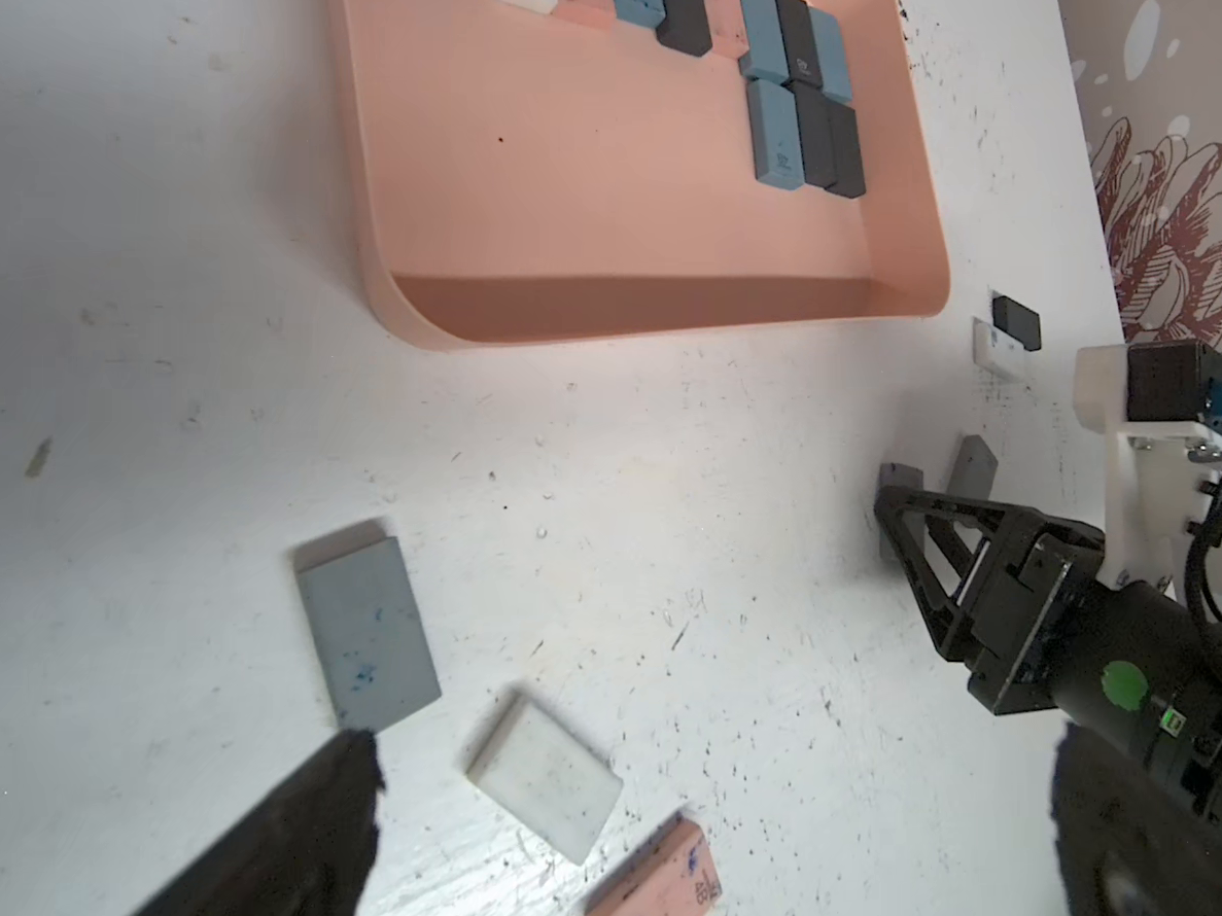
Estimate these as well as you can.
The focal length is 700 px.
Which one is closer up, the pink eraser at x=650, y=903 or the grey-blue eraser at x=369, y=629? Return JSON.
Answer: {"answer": "grey-blue eraser"}
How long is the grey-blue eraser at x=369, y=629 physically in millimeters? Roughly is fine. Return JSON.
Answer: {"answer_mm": 44}
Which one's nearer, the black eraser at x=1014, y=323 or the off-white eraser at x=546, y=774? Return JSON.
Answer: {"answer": "off-white eraser"}
